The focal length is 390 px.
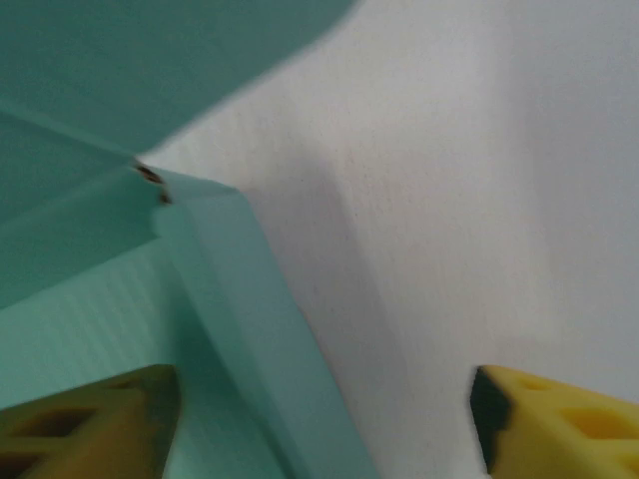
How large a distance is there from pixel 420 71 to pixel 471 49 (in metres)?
0.014

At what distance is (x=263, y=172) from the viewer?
0.103 metres

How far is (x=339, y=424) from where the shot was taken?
10.1 cm

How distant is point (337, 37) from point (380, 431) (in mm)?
110

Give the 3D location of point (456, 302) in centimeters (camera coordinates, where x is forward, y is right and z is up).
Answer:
(11.0, 3.8, -1.8)

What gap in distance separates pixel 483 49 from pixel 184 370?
11.8 centimetres

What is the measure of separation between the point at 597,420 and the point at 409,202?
0.061m

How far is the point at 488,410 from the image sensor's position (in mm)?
85

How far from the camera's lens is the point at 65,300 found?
0.105 meters

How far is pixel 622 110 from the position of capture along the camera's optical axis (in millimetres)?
104

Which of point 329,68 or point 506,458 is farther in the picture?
point 329,68

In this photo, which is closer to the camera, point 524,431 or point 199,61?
point 524,431

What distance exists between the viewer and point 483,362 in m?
0.113

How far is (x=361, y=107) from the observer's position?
0.332 ft

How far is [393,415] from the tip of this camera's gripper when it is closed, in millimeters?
33

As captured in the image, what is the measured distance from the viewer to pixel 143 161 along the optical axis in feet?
0.332

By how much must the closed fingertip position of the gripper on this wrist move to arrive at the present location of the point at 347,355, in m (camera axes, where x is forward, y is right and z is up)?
(0.017, 0.006, 0.002)

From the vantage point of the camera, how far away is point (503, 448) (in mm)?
78

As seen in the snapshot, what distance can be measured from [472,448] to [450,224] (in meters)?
0.069

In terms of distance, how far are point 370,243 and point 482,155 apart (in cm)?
3.8

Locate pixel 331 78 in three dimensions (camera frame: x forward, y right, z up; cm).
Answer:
(10.0, 0.3, 4.1)

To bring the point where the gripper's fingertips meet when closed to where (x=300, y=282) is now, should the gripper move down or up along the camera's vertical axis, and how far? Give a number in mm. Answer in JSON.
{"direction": "up", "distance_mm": 24}

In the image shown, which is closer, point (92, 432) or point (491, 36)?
point (92, 432)

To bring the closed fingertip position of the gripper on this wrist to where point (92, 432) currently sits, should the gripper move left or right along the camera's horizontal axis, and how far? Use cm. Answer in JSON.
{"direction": "left", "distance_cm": 3.9}

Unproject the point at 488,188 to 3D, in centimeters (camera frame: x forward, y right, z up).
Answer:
(10.5, 4.5, 1.4)
